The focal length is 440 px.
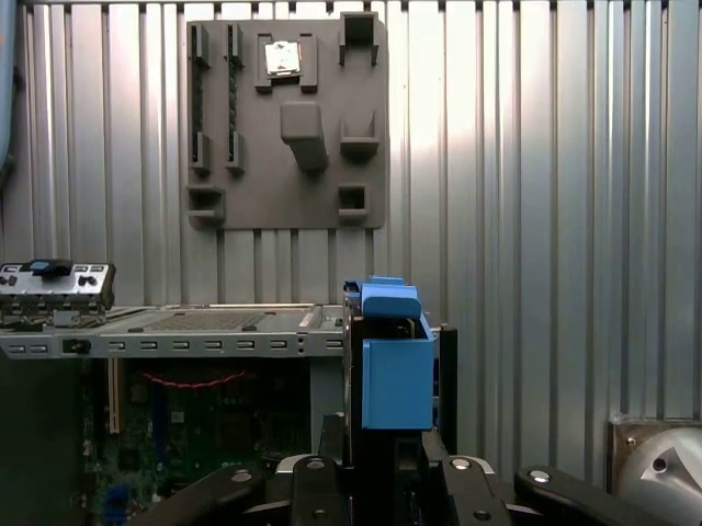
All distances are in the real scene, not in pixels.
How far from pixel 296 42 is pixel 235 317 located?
286mm

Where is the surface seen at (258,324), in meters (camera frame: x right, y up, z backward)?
(-0.069, -0.042, -0.324)

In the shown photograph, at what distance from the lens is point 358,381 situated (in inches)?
4.69

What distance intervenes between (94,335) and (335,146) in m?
0.286

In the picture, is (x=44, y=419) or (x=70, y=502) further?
(x=70, y=502)

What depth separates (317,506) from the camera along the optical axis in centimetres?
9.0

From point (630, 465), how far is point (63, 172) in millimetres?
681

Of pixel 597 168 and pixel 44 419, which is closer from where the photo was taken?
pixel 44 419

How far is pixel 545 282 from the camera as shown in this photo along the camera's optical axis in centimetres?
46.7

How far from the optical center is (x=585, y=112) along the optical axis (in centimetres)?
46.4

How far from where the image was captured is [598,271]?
46.7 centimetres

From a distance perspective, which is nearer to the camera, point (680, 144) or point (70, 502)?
point (70, 502)

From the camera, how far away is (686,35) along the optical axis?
464mm

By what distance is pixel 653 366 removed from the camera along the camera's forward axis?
18.52 inches

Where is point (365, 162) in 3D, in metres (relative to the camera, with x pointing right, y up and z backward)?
(0.016, 0.112, -0.457)

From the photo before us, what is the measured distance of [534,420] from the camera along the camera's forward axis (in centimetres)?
47.0

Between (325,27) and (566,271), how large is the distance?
0.365 meters

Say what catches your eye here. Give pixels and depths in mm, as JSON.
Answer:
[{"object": "disk", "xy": [394, 373], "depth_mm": 114}]
